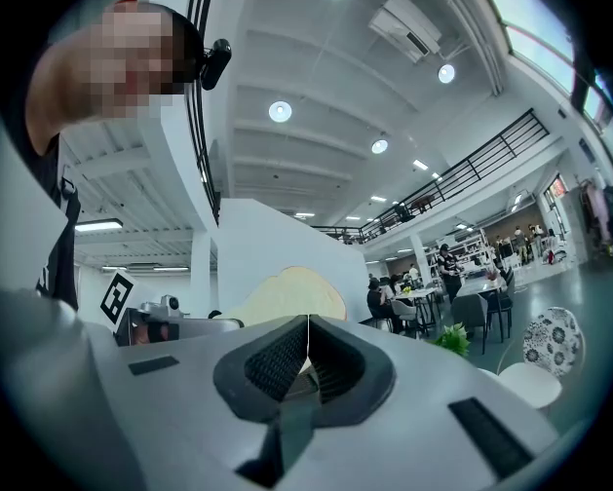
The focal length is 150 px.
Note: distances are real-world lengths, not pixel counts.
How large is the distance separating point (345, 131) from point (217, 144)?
13.691 feet

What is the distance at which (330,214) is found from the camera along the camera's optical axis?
8.486 metres

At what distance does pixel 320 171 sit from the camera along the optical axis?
19.044 feet

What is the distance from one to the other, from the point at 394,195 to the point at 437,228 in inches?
147.50

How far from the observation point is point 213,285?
12.635ft

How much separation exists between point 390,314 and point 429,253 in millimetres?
2914

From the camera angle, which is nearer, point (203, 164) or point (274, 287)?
point (274, 287)

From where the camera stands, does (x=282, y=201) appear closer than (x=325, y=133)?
No

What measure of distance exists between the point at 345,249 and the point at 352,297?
4.295ft

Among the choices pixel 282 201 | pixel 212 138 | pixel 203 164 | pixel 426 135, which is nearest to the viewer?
pixel 203 164

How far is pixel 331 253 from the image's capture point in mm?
3811

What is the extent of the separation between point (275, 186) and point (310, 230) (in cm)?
368.9

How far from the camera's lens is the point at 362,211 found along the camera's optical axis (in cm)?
833.4

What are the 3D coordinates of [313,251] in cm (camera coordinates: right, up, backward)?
(16.8, -15.7, -361.4)

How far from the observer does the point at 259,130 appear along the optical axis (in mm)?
3928

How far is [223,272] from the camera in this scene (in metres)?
2.753

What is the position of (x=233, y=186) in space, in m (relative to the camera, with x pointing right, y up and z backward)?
(-2.896, 2.327, -5.242)

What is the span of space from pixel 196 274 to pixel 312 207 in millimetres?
6897

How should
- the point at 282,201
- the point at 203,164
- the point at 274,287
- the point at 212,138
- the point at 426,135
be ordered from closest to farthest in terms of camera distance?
1. the point at 274,287
2. the point at 203,164
3. the point at 212,138
4. the point at 426,135
5. the point at 282,201

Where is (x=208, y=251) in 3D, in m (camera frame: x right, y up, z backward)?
(-1.538, -0.103, -2.056)

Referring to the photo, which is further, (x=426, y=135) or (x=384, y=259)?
(x=384, y=259)

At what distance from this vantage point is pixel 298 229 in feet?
12.055

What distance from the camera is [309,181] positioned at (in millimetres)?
6273
